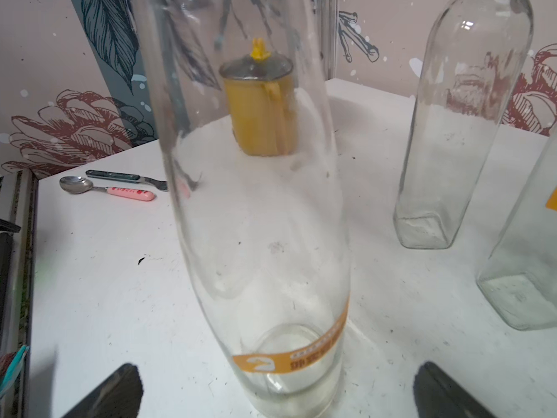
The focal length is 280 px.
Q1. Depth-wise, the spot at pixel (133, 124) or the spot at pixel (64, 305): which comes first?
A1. the spot at pixel (64, 305)

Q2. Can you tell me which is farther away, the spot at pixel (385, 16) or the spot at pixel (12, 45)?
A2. the spot at pixel (385, 16)

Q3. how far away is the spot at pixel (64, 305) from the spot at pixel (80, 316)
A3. ~3.0 cm

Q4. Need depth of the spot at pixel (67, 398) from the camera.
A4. ~22.0 cm

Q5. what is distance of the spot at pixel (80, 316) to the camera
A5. ~27.7 cm

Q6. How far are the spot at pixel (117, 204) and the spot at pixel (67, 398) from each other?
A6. ~26.1 cm

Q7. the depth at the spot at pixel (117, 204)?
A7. ~42.1 cm

